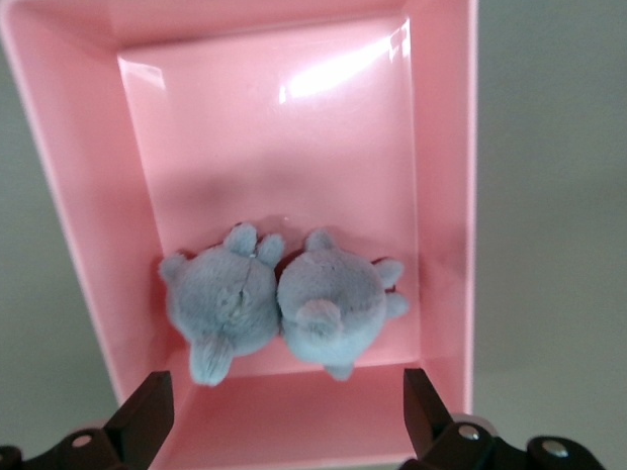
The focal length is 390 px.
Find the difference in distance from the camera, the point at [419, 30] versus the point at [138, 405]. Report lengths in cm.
Approx. 13.4 centimetres
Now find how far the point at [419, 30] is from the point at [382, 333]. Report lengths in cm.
Approx. 24.5 centimetres
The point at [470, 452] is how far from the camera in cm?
Approx. 9.6 centimetres
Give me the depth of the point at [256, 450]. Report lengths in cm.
Approx. 30.3 centimetres
